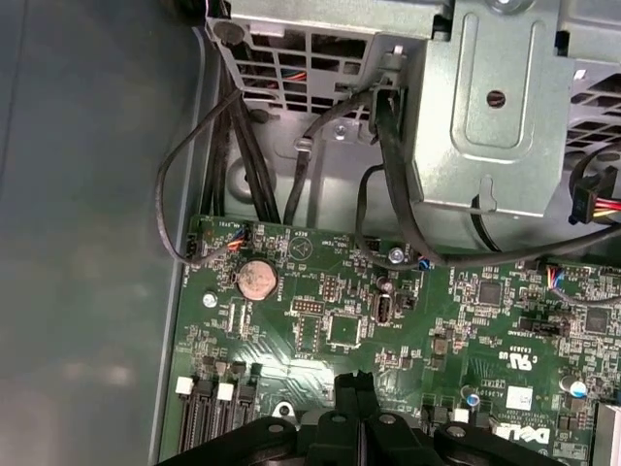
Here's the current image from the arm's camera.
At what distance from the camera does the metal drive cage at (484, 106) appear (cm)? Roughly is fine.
12 centimeters
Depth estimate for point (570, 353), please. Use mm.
201 millimeters
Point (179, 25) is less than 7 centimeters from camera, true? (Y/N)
N
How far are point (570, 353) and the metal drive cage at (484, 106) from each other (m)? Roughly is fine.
0.15 meters
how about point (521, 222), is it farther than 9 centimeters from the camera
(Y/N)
Y
